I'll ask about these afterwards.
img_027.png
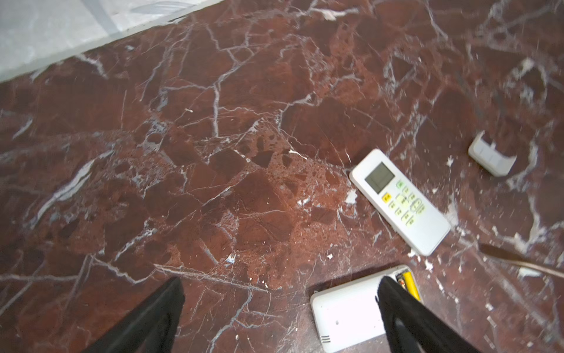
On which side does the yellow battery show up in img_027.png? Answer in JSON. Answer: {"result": "right"}
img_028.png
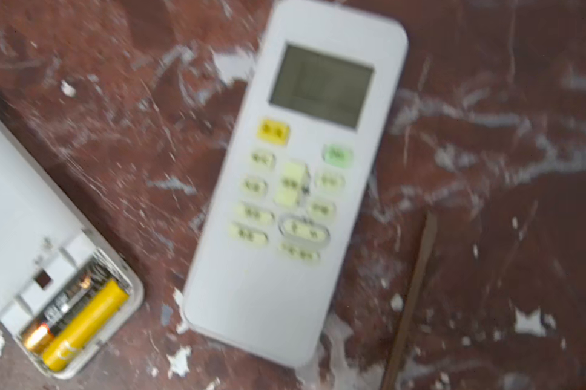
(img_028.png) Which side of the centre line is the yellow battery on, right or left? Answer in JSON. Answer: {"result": "left"}
